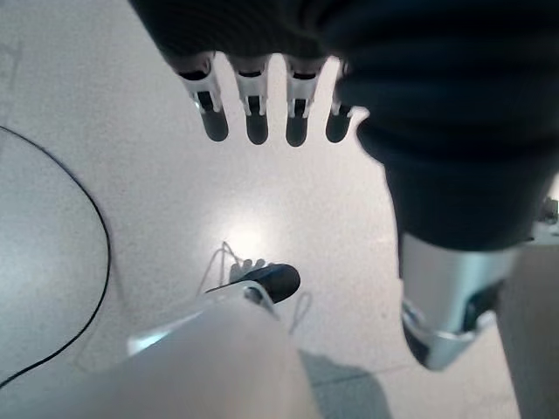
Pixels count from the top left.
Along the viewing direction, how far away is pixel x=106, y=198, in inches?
Around 21.0 in.
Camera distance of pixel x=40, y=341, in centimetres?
Roughly 45.9 cm.
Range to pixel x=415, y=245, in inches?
Roughly 3.3 in.
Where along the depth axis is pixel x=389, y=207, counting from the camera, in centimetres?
I'd estimate 63.2 cm.
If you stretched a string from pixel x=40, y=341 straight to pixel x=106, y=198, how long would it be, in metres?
About 0.271 m.
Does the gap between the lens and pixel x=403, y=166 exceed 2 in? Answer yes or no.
Yes.
